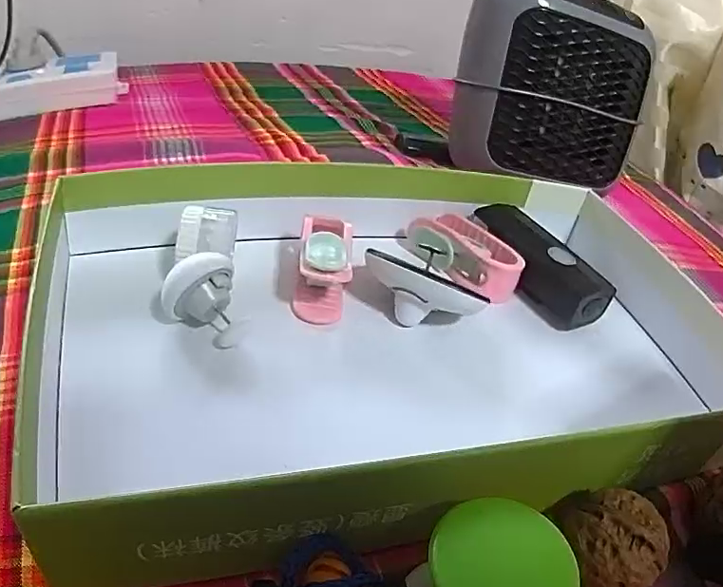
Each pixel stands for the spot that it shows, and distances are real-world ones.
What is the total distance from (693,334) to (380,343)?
135 millimetres

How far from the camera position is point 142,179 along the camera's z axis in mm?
203

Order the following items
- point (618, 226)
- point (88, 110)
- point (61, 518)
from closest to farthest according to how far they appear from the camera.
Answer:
point (61, 518)
point (618, 226)
point (88, 110)

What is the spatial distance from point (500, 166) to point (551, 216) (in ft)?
0.18

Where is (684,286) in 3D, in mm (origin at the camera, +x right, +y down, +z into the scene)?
(136, -11, 223)

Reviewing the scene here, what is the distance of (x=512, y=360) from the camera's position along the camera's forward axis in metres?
0.20

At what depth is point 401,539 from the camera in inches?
5.04

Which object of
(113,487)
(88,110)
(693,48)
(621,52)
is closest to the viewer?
(113,487)

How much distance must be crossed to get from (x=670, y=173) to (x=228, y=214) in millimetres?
746

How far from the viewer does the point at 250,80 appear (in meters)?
0.46

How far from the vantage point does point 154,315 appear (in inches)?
7.36

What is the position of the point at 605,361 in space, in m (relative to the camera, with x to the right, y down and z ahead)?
(0.097, 0.023, 0.218)

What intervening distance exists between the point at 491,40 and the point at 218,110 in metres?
0.19

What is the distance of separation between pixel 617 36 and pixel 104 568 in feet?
1.12

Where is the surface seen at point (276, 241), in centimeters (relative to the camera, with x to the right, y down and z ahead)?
(-3.4, -2.2, 23.6)

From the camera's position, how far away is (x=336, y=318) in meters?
0.20

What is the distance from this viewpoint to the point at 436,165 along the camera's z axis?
1.141ft

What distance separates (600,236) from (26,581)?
0.27 meters

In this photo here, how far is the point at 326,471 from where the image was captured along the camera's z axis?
104mm

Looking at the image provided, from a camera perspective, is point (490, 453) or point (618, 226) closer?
point (490, 453)

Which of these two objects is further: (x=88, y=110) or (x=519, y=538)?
(x=88, y=110)

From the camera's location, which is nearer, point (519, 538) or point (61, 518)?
point (61, 518)

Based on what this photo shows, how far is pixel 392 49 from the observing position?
620 mm
